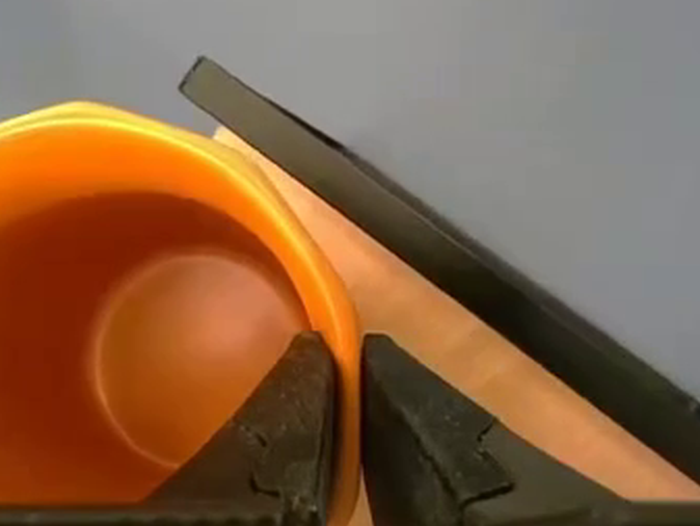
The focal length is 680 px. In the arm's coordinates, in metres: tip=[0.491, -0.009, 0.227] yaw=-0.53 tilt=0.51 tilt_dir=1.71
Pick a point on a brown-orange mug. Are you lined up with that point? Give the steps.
Brown-orange mug: pixel (61, 333)
Going straight down, the gripper lands at: (413, 328)
Gap right in the image ≈ -0.067 m
Gap up in the image ≈ 0.001 m
Image right, in the arm's axes = (cos(yaw), sin(yaw)) = (cos(-0.53), sin(-0.53)) = (0.863, -0.506)
Image up, in the arm's axes = (-sin(yaw), cos(yaw)) = (0.506, 0.863)
Move = gap right * image right + gap up * image up = -0.067 * (0.863, -0.506) + 0.001 * (0.506, 0.863) = (-0.057, 0.035) m
Goal = tip + move = (0.491, -0.009) + (-0.057, 0.035) = (0.434, 0.026) m
Distance to move = sqrt((-0.057)^2 + 0.035^2) = 0.067 m
Lined up (within 0.02 m)? 0.067 >= 0.02, so no
